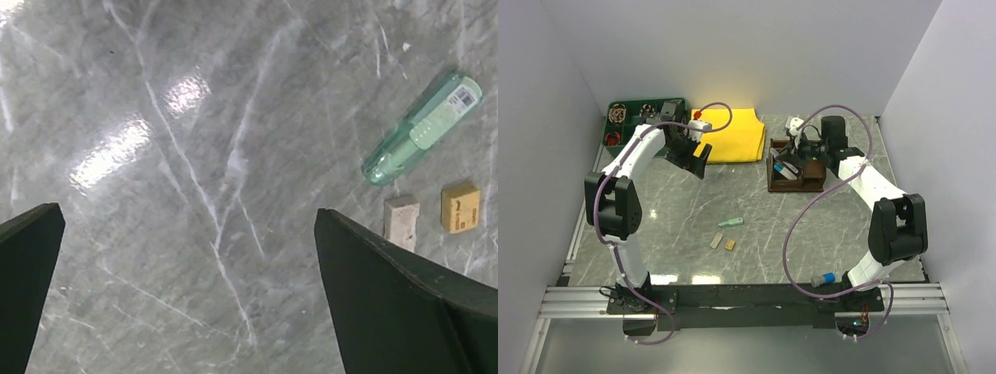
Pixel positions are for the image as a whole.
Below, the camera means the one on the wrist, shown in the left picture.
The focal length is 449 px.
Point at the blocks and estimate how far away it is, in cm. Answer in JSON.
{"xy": [458, 207], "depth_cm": 31.0}
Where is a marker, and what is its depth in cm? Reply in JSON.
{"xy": [423, 128], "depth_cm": 27.5}
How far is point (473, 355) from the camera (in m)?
0.062
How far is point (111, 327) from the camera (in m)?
0.321
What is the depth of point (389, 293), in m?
0.089
